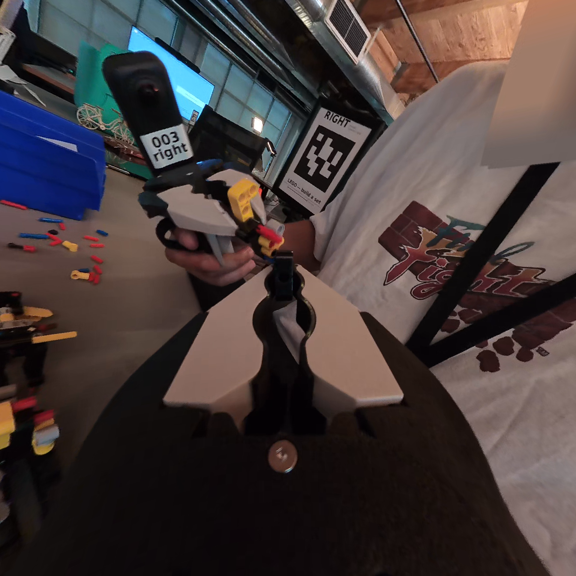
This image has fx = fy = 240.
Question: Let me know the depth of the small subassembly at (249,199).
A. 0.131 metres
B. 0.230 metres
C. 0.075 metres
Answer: A

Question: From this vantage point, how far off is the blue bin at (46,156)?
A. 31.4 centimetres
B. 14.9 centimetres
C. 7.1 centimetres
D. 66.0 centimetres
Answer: A

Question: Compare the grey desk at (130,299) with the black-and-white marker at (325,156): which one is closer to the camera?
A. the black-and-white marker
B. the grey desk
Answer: B

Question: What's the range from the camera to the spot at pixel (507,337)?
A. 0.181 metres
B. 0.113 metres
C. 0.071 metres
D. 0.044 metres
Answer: A

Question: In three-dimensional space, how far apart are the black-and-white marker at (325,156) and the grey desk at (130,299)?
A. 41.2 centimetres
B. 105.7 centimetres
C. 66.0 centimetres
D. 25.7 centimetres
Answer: C

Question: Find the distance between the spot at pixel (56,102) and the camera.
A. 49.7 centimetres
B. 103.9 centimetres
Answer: B

